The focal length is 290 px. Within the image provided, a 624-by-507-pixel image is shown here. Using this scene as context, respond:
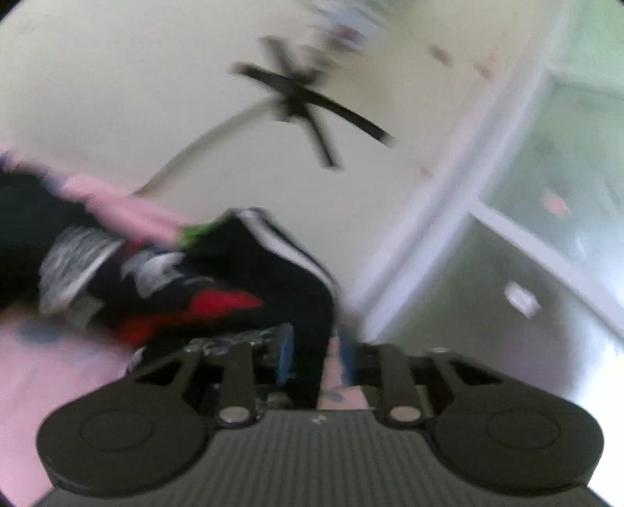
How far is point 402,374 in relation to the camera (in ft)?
0.24

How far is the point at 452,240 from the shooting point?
41.9 cm

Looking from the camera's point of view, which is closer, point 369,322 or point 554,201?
point 554,201

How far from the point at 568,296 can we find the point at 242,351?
337 mm

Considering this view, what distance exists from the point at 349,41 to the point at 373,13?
0.06 meters

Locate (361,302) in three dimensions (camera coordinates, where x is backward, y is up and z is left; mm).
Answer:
(-521, -76, -73)

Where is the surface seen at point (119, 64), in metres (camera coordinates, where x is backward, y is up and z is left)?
(-0.247, 0.260, 0.267)

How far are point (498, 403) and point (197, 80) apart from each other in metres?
0.41

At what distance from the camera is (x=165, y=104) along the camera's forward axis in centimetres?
29.7

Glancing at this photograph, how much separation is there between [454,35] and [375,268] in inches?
16.61

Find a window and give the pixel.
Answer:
[546,176]

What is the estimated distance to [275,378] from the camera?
0.08 metres

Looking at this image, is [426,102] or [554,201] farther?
[426,102]

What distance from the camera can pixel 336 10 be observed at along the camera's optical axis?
0.824ft

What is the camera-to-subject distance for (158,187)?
0.35 m

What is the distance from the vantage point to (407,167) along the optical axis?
0.42 m

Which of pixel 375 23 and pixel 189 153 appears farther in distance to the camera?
pixel 189 153

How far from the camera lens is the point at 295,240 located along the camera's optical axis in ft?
1.43
